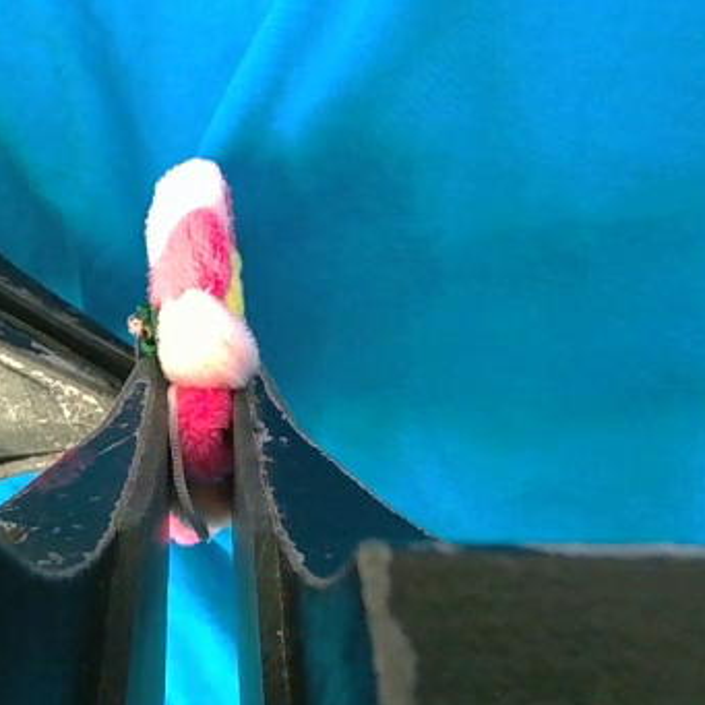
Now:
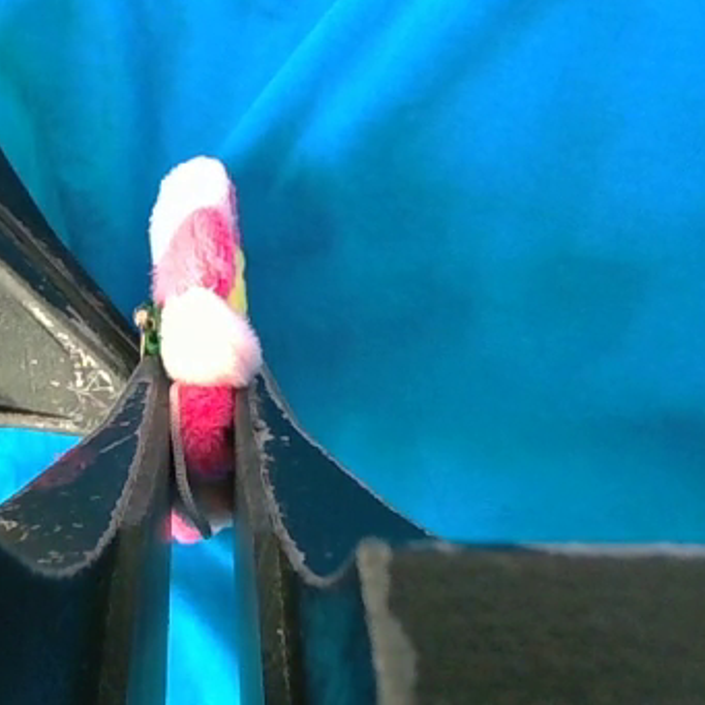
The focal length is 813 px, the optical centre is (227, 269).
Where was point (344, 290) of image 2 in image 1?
[339, 275]
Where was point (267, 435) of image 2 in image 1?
on the gripper
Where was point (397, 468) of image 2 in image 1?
[418, 452]
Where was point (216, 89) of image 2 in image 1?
[173, 73]
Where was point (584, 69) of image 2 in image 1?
[566, 17]
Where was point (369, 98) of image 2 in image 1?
[338, 68]
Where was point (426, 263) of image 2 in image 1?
[422, 240]
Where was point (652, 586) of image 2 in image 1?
on the gripper
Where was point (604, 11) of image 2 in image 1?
out of view
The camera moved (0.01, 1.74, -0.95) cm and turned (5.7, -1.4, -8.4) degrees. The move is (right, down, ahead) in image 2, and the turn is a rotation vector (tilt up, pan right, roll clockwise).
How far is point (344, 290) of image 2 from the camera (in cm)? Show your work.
Match in image 1: (339, 275)
Lens distortion: small
Without the rotation = (339, 275) rotated by (-5.7, 1.4, 8.4) degrees = (352, 374)
Disparity in y = 374 - 290 = 84 px
Pixels from centre = 374 - 269 = 105 px
Depth = (focal length * move down - pixels from centre * move ahead) / disparity = (813 * 1.74 - 105 * (-0.95)) / 84 = (1414.62 - (-99.75)) / 84 = 1514.37 / 84 = 18.0 cm
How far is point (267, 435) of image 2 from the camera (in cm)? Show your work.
Match in image 1: it moves with the camera, so can't triangulate
Depth ≈ 10.7 cm
